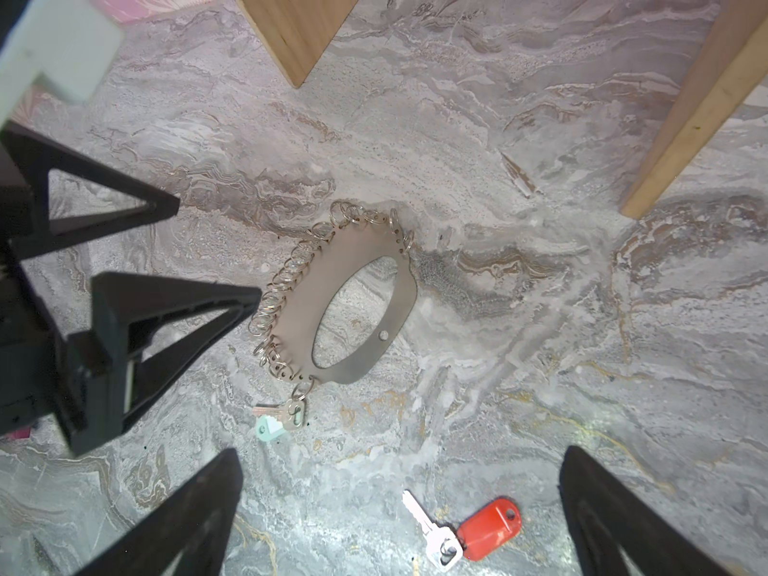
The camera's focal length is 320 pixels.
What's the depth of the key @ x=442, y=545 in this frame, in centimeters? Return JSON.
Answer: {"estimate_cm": 22.8}
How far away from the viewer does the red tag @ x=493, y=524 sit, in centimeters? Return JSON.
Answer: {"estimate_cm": 22.3}
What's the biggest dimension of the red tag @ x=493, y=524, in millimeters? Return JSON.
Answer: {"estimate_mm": 45}
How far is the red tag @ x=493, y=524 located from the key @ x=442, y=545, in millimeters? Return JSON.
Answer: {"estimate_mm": 39}
